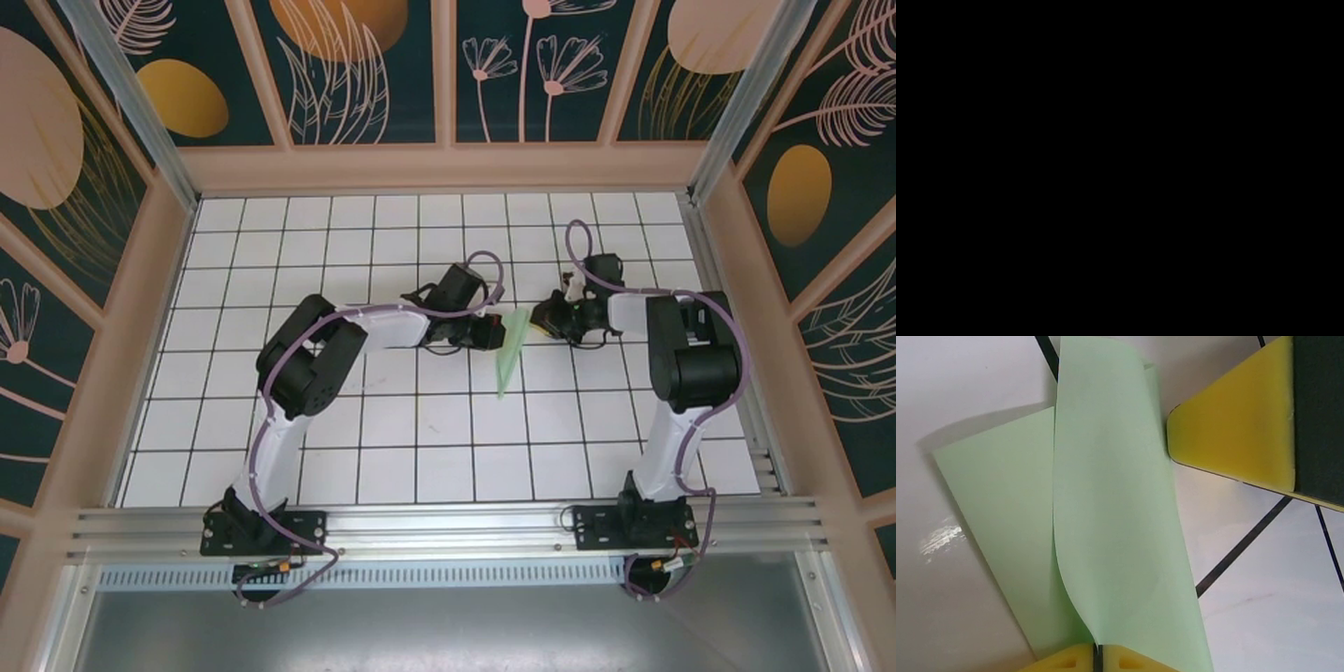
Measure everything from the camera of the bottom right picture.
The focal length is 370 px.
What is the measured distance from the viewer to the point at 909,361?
7.6cm

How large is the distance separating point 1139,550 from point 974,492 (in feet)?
0.15

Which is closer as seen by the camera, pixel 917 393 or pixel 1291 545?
pixel 917 393

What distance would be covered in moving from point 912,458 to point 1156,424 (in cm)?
7.0

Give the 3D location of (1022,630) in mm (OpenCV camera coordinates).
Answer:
(-23, 30, 85)

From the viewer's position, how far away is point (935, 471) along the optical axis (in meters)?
0.08

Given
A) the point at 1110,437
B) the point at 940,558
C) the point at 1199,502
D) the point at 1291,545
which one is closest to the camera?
the point at 940,558

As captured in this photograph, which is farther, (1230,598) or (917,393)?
(1230,598)

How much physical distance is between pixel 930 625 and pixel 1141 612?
0.05 metres

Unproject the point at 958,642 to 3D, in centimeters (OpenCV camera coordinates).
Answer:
(-3.5, 3.0, 7.5)

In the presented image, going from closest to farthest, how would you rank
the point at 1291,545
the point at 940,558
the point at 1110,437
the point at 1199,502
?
the point at 940,558 < the point at 1110,437 < the point at 1199,502 < the point at 1291,545

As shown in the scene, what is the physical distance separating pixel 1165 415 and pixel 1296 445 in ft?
0.14

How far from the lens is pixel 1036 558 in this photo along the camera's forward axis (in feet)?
0.29

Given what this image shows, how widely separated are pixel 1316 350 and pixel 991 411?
2.90 inches

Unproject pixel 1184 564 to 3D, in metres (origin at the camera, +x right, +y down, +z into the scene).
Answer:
(0.020, 0.019, 0.115)

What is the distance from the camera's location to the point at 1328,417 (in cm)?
8.6

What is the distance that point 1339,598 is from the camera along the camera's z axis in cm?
18.3

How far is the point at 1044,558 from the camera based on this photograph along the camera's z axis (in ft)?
0.30

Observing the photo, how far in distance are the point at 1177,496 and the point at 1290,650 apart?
0.09m

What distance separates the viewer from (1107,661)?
7.9cm

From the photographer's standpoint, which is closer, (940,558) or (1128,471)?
(940,558)

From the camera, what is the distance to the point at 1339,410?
0.281ft

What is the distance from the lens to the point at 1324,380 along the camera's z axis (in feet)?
0.28
